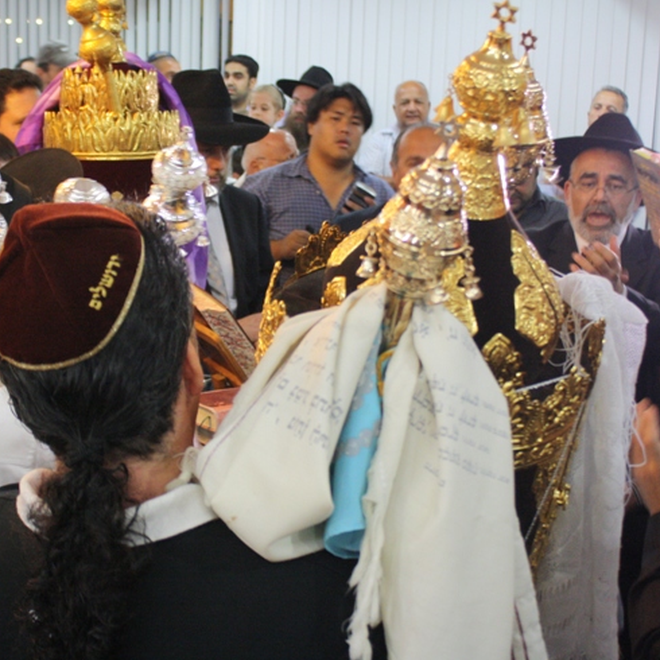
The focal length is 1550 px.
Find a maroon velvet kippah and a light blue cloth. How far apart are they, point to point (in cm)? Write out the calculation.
Maroon velvet kippah: pixel (61, 284), depth ≈ 151.6 cm
Light blue cloth: pixel (356, 461), depth ≈ 146.5 cm
Gap across the image ≈ 33.0 cm
Depth gap = 151.6 − 146.5 = 5.1 cm
Total distance = √(gap across the image² + depth gap²) = √(33.0² + 5.1²) = 33.4 cm
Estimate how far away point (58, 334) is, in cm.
151.9
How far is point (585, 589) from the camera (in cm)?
186.7
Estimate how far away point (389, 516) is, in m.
1.471
